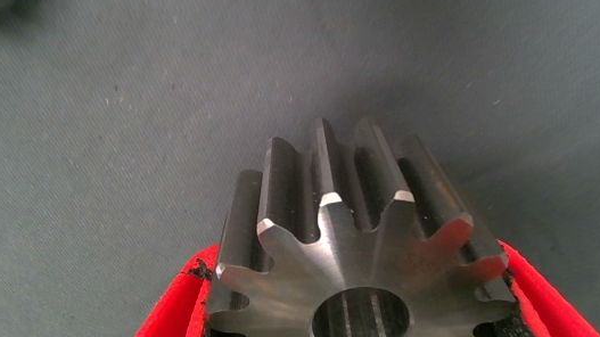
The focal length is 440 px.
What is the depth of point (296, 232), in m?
0.066
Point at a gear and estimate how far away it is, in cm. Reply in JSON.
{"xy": [358, 298], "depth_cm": 7.9}
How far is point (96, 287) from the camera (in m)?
0.165
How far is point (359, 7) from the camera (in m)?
0.116
